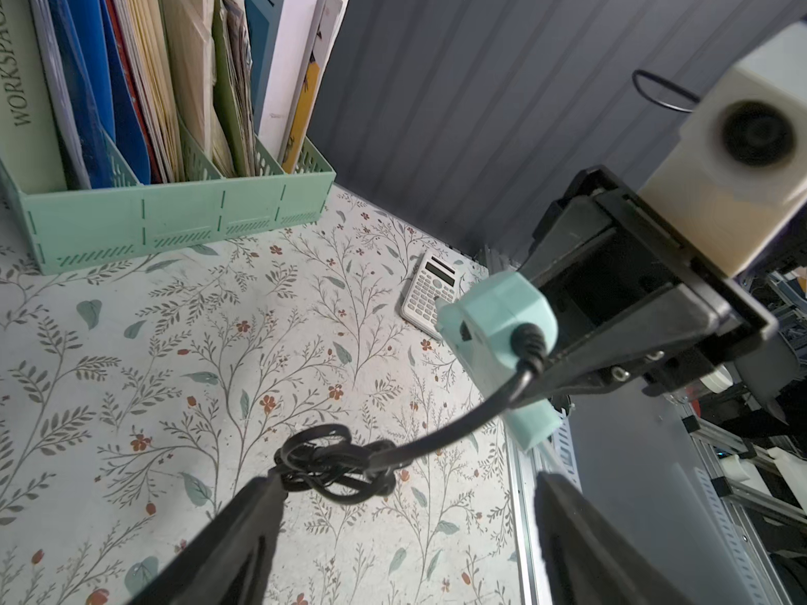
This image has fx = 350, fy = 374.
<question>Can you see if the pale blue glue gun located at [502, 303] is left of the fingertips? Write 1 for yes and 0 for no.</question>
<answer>0</answer>
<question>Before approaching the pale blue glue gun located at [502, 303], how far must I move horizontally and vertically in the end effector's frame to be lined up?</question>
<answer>right 0.033 meters; up 0.033 meters</answer>
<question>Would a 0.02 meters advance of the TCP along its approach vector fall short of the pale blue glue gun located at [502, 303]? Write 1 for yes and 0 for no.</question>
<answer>1</answer>
